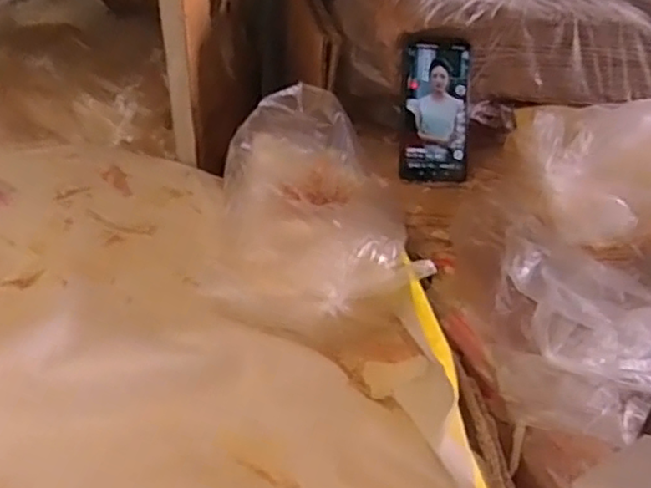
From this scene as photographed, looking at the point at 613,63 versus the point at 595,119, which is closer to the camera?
the point at 595,119

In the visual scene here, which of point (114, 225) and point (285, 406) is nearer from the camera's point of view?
point (285, 406)

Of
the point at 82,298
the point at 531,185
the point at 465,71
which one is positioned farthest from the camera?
the point at 465,71

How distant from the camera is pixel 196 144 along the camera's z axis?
2.618 ft

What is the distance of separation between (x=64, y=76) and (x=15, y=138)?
111 millimetres

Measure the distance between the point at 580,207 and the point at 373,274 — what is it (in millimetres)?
222

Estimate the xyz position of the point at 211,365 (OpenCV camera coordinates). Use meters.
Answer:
(-0.091, 0.097, 0.536)

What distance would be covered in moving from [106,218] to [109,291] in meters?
0.13

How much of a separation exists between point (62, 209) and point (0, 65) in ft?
1.00

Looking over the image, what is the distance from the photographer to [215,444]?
489 millimetres

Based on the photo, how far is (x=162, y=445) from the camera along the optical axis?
489mm

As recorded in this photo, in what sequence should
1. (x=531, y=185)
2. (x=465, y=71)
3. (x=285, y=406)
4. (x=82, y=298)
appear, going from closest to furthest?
(x=285, y=406) → (x=82, y=298) → (x=531, y=185) → (x=465, y=71)

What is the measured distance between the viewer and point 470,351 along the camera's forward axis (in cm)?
53.6

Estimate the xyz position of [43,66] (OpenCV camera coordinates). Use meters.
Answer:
(-0.371, -0.234, 0.897)

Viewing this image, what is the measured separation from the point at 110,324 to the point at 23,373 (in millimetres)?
74

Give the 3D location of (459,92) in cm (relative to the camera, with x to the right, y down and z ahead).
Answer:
(14.9, -17.0, 73.2)

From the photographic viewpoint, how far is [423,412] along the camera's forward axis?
0.50 metres

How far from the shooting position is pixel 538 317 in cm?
53.1

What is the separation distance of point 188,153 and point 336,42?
8.60 inches

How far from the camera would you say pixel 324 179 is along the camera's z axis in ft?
2.27

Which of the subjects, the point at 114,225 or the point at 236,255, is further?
the point at 114,225

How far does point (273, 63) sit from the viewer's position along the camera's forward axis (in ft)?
4.20

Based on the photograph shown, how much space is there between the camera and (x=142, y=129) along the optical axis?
852mm
